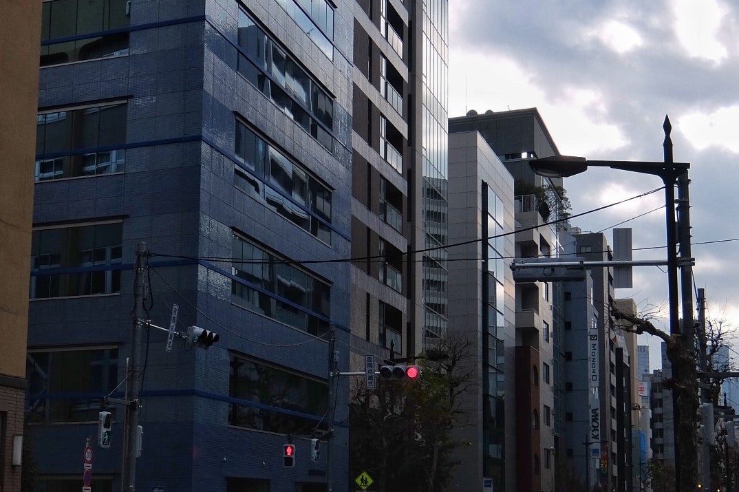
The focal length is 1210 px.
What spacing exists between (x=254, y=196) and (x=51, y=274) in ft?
26.8

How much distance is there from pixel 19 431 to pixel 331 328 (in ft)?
59.4

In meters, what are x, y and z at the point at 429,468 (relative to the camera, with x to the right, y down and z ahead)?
(2.76, 10.30, 55.70)

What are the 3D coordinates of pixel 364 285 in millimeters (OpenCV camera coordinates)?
(-252, 1929, 59271)

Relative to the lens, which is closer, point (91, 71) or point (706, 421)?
point (706, 421)

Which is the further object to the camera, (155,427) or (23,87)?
(155,427)

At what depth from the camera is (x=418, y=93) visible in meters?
71.5

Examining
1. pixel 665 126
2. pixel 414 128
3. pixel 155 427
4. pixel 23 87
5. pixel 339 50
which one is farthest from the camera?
pixel 414 128

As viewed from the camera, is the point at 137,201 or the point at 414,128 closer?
the point at 137,201

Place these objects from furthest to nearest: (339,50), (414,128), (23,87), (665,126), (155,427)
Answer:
(414,128)
(339,50)
(155,427)
(23,87)
(665,126)

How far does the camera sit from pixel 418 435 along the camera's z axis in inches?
2083

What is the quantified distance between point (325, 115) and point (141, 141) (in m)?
13.2

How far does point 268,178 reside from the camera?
47504 mm

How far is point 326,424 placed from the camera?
52761 mm

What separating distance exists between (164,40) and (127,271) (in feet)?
27.4

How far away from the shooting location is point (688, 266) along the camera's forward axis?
18.2 m

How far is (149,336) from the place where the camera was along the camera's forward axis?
1615 inches

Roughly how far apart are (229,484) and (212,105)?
14.5 meters

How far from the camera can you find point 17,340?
29136 mm

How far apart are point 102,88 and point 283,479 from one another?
16.8 metres

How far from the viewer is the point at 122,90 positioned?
43419 mm

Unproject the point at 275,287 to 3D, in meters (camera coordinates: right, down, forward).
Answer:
(-3.71, 1.66, 47.68)

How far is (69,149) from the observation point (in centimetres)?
4367
